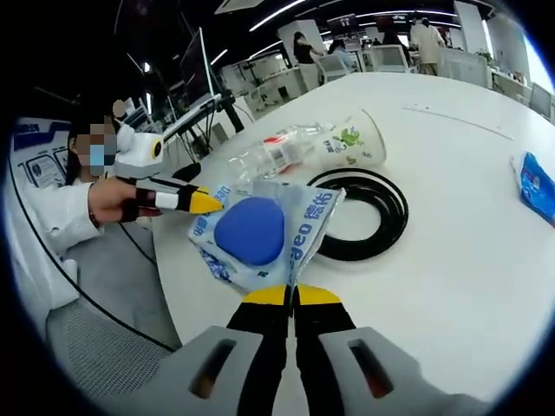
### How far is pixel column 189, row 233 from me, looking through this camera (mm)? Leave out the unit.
252

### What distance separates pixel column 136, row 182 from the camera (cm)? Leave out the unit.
18.9

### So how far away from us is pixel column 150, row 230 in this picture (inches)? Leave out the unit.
13.0

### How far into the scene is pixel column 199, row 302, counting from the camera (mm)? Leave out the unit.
166

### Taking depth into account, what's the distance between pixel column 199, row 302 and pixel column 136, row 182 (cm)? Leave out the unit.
18.0

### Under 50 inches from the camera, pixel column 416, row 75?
yep

